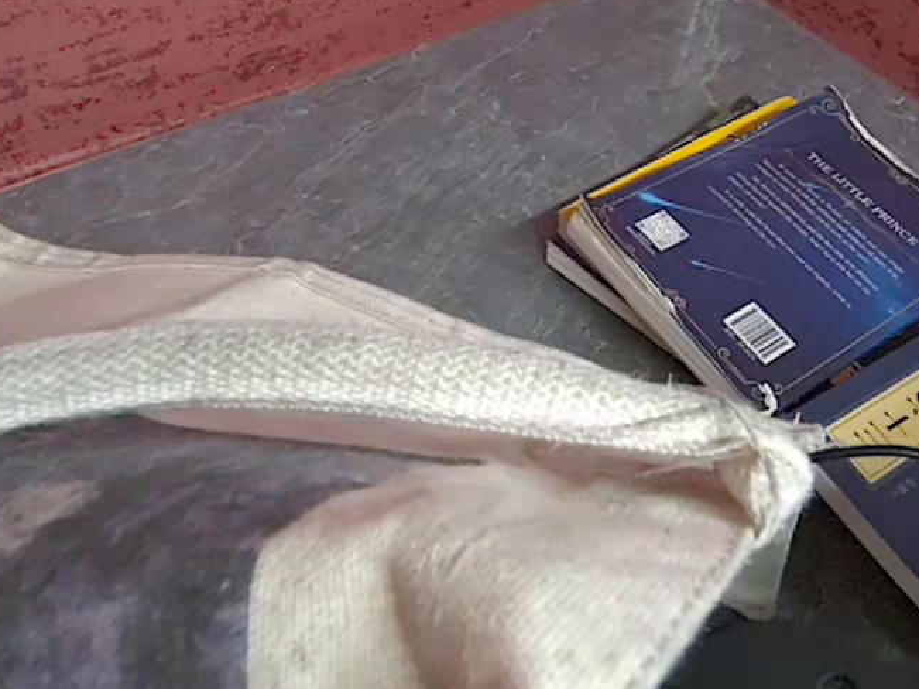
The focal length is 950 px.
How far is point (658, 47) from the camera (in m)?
0.743
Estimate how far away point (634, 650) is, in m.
0.088
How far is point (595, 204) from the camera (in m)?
0.516
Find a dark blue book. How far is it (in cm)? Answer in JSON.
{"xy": [803, 249], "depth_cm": 51.9}
